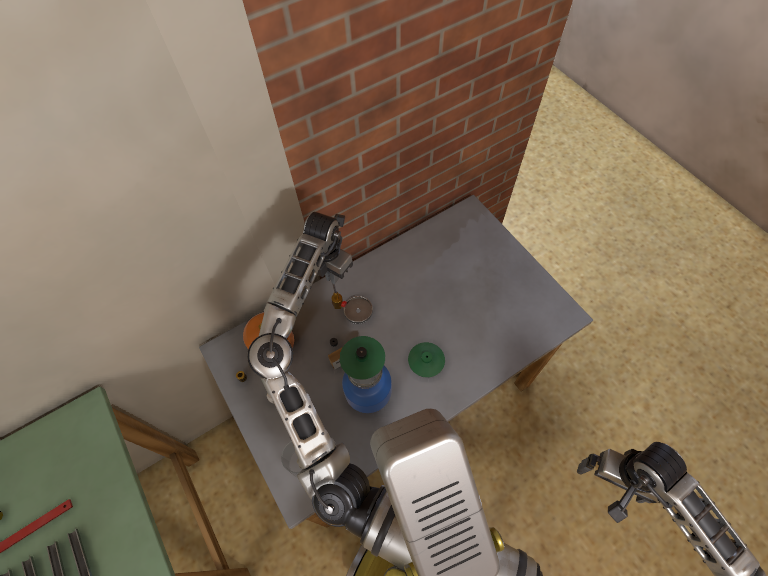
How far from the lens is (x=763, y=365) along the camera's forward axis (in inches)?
87.28

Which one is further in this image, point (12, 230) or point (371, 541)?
point (12, 230)

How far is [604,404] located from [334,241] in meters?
1.663

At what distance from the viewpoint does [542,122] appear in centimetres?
298.2

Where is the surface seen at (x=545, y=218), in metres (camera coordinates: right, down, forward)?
(0.871, -0.375, 2.638)

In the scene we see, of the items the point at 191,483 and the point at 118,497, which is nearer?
the point at 118,497

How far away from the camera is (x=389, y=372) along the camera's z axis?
4.901 ft

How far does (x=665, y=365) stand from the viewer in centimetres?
222.8

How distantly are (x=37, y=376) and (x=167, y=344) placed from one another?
329 mm

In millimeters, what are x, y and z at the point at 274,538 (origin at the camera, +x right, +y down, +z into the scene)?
(-432, 988, 1928)

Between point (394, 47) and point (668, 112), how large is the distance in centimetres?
225.1

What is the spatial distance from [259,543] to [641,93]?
118.10 inches

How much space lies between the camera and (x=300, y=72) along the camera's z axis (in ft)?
3.353

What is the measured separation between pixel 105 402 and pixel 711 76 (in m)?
2.943

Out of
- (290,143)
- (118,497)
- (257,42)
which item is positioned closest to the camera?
(257,42)

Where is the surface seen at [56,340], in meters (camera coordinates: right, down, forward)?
(-0.810, 0.130, 1.209)

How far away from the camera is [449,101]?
53.82 inches

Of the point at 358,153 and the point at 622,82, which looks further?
the point at 622,82

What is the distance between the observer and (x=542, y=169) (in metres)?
2.803

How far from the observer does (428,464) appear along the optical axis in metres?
0.665

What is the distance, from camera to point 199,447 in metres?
2.103

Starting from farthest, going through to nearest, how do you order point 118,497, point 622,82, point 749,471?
point 622,82 > point 749,471 > point 118,497

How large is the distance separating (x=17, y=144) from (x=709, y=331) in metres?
2.647
